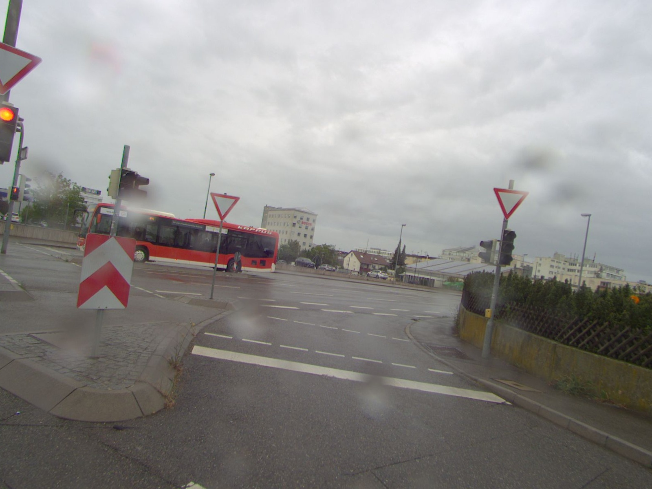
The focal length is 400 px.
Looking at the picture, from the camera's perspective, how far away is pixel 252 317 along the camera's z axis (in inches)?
400

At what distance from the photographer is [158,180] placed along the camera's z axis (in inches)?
172

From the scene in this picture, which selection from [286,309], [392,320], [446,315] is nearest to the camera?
[286,309]

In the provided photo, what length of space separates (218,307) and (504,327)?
744 centimetres

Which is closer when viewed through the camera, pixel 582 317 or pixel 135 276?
pixel 135 276

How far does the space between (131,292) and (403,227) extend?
51861 mm

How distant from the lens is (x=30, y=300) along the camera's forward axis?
25.3 ft

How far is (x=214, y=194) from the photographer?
36.8ft

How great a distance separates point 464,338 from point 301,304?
20.6 ft

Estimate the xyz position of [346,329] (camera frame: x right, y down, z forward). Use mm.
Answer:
(587, 2308, 11356)

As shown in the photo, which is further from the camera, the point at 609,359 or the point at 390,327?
the point at 390,327

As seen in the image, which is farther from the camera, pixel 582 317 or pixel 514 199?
pixel 514 199

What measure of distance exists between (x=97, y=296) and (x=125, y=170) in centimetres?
337

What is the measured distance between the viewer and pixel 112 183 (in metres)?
8.39

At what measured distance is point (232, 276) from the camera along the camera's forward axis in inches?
941

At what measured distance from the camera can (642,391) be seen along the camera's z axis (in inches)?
249

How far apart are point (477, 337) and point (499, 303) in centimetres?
134

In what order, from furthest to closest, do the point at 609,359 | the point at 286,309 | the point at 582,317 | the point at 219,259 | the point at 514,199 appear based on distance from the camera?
the point at 219,259 > the point at 286,309 > the point at 514,199 > the point at 582,317 > the point at 609,359

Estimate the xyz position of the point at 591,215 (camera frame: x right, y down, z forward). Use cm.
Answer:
(1960, -204, 2993)

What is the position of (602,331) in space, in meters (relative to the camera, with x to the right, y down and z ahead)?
(4.92, 1.50, 7.17)

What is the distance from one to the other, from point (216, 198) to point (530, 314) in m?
8.46

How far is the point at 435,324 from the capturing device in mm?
16550

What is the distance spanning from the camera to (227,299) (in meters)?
11.5
